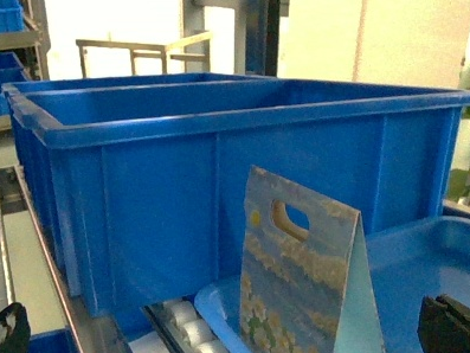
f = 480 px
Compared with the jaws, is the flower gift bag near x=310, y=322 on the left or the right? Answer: right
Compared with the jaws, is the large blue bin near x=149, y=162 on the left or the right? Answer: left
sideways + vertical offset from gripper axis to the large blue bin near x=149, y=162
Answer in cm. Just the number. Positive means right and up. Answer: -3.8, -9.9
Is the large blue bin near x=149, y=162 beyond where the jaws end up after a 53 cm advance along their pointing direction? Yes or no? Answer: no
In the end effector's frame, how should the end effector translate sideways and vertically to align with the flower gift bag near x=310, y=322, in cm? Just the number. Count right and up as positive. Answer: 7.2, -15.0
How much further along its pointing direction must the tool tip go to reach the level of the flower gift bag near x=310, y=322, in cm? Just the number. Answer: 15.5
